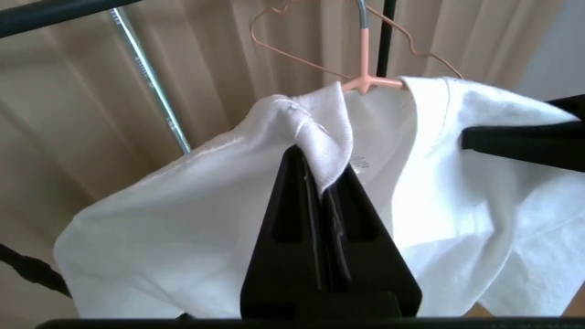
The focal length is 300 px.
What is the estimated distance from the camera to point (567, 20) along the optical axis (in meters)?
1.066

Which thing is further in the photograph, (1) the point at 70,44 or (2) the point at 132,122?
(2) the point at 132,122

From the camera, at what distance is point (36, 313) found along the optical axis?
86.0 centimetres

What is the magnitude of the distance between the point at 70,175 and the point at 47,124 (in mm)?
154

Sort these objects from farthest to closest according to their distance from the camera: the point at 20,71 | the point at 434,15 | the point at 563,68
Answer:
the point at 563,68 > the point at 434,15 > the point at 20,71

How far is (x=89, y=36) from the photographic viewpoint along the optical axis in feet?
1.715

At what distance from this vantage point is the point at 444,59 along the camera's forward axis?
3.283 ft

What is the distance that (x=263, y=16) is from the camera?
0.670 meters

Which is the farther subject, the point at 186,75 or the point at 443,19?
the point at 443,19

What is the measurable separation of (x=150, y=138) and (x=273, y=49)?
384mm

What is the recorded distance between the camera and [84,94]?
0.588 m

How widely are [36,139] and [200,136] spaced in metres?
0.335

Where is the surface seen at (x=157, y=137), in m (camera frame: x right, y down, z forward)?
(-0.333, -0.073, 0.751)

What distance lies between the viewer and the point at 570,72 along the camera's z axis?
112.6cm

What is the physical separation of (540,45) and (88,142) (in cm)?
158.1

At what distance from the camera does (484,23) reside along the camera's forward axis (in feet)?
3.131

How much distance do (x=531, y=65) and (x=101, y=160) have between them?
159.6cm

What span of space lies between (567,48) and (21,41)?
1.627m

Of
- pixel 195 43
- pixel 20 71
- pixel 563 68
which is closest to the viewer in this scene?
pixel 20 71

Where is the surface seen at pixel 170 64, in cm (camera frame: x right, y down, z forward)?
(-25.4, -21.9, 63.5)

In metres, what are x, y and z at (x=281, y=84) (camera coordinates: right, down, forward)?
(-0.022, -0.230, 0.833)

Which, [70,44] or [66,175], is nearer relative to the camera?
[70,44]

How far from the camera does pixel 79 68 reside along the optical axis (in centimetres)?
54.7
